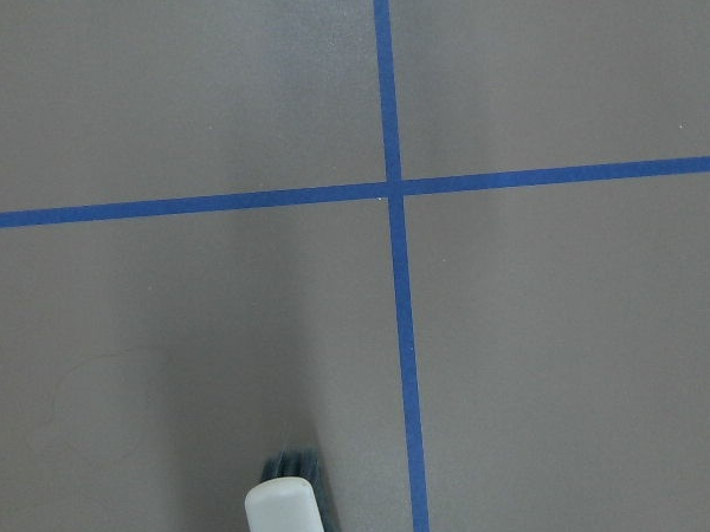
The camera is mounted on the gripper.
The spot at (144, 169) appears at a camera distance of 35 cm.
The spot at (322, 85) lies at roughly 34 cm from the camera.
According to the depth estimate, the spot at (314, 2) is 34 cm from the camera.
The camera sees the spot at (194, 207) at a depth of 35 cm.
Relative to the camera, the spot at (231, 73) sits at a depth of 35 cm.
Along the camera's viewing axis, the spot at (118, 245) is 35 cm out.
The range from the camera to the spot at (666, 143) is 34 cm.
